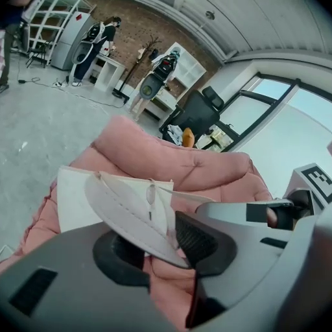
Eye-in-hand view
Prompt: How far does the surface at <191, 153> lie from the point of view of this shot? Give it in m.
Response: 0.46

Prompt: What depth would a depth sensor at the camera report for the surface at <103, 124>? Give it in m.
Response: 1.26

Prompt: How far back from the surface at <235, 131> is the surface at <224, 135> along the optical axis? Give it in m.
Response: 0.23

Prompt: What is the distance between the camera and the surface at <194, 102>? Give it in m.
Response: 1.15

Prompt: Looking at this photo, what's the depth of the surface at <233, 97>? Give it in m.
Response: 1.65

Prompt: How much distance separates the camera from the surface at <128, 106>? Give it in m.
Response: 2.18

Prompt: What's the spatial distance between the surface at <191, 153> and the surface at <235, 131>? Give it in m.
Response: 1.59

